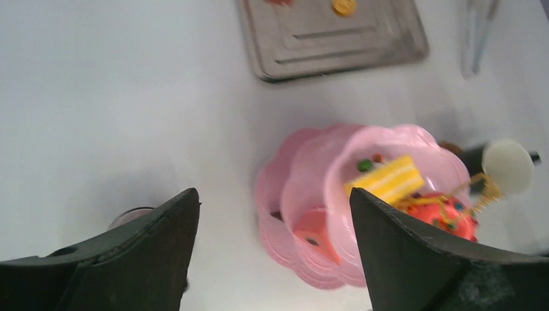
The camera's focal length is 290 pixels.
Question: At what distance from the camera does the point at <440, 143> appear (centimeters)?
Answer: 54 cm

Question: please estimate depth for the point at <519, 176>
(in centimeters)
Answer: 42 cm

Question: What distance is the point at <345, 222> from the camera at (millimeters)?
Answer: 270 mm

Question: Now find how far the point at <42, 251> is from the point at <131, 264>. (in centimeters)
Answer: 45 cm

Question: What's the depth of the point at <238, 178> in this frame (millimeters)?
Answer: 475 mm

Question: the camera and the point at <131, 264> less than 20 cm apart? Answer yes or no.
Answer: yes

